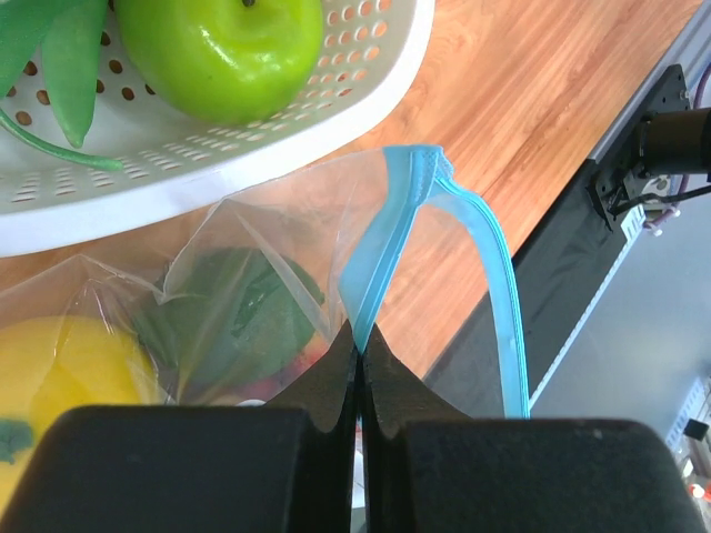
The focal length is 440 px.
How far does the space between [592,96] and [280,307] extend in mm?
359

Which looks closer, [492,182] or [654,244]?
[492,182]

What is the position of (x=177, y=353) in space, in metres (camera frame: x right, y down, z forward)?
(-0.105, 0.048, 0.244)

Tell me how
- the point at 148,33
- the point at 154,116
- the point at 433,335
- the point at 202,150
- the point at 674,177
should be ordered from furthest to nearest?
1. the point at 674,177
2. the point at 433,335
3. the point at 154,116
4. the point at 202,150
5. the point at 148,33

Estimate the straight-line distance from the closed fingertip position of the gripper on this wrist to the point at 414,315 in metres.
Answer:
0.182

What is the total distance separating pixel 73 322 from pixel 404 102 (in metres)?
0.235

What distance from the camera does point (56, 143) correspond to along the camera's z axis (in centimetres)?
18.6

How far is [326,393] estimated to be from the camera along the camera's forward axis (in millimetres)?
84

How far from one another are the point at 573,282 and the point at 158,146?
15.21 inches

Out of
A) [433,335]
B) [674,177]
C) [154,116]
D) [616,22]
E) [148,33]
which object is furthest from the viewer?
[674,177]

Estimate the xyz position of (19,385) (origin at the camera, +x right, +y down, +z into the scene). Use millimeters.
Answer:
(-161, 54, 201)

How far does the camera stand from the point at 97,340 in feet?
0.733

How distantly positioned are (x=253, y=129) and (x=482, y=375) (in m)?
0.289

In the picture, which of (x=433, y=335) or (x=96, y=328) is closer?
(x=96, y=328)

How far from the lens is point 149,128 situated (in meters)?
0.205

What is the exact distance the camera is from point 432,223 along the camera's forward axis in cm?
32.2

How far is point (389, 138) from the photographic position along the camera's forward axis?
0.945ft

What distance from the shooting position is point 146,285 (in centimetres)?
23.1

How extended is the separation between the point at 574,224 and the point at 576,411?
0.208m

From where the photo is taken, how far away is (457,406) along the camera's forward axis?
0.364 metres

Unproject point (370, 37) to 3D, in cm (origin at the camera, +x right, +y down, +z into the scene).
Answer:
(0.3, -10.6, 19.7)

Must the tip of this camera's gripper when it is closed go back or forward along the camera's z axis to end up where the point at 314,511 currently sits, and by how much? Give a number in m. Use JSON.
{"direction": "back", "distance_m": 0.104}

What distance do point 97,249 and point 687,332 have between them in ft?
2.373

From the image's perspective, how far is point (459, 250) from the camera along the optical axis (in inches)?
13.42

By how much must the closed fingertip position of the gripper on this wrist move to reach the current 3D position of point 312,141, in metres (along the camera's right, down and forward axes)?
(-0.018, -0.069, 0.015)

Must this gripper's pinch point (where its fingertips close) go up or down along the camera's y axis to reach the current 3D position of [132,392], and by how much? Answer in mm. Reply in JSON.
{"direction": "down", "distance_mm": 45}

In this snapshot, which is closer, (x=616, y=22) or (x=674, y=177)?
(x=616, y=22)
